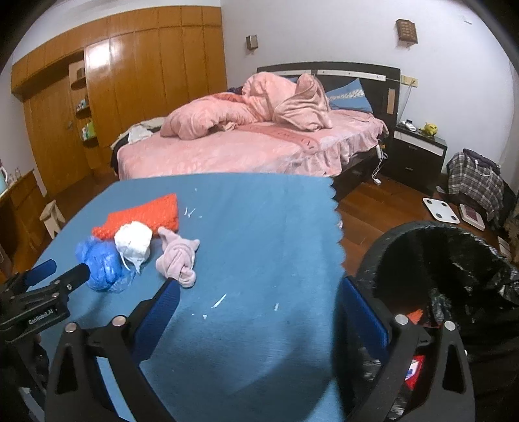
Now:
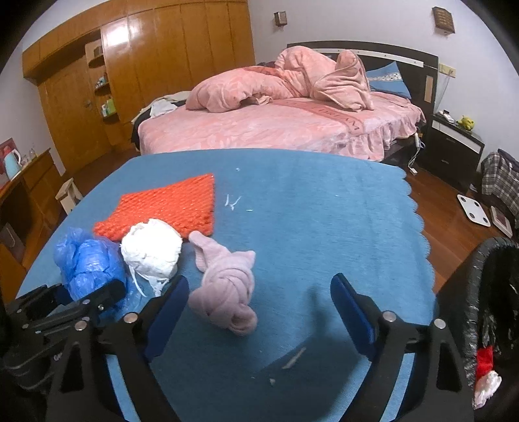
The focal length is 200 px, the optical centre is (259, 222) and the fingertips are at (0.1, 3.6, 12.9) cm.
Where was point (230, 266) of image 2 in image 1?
[179, 243]
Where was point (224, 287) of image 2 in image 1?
[175, 254]
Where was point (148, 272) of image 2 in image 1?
[132, 254]
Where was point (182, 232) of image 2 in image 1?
[153, 228]
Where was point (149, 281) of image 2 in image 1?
[133, 262]
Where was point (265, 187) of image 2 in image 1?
[213, 201]
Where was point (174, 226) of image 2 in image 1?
[148, 228]
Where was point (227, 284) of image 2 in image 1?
[177, 252]
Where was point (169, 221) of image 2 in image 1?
[145, 223]
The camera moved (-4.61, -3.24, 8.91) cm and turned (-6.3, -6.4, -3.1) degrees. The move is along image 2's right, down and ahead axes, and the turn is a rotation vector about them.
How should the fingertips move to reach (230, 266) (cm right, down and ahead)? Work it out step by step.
Match in image 1: (179, 243)
Lens distortion: small
Without the rotation = (179, 243) rotated by (6.3, 6.4, 3.1) degrees = (204, 217)
Shift in y = 217 - 266 = -49 px
Pixels from centre = 217 - 222 = -5 px
Depth = (focal length * move down - pixels from centre * move ahead) / shift = (200 * (-3.24) - (-5) * 8.91) / (-49) = (-648 - (-44.55)) / (-49) = -603.45 / (-49) = 12.3 cm
Right of the camera = (x - centre x) * depth / focal length = (230 - 259) * 12.3 / 200 = -1.8 cm
Down from the camera = (y - centre y) * depth / focal length = (266 - 222) * 12.3 / 200 = 2.7 cm
Offset = (right, down, depth) - fingertips = (-1.8, 2.7, 12.3) - (0.1, 3.6, 12.9) = (-1.9, -0.9, -0.6) cm
Between the fingers? yes
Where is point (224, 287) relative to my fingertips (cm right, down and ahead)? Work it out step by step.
Match in image 1: (175, 254)
Lens distortion: small
Without the rotation = (175, 254) rotated by (6.3, 6.4, 3.1) degrees = (200, 227)
Shift in y = 227 - 287 = -60 px
Pixels from centre = 227 - 222 = 5 px
Depth = (focal length * move down - pixels from centre * move ahead) / shift = (200 * (-3.24) - 5 * 8.91) / (-60) = (-648 - 44.55) / (-60) = -692.55 / (-60) = 11.5 cm
Right of the camera: about -2.1 cm
Down from the camera: about 4.0 cm
Offset = (right, down, depth) - fingertips = (-2.1, 4.0, 11.5) - (0.1, 3.6, 12.9) = (-2.2, 0.4, -1.4) cm
Between the fingers? maybe
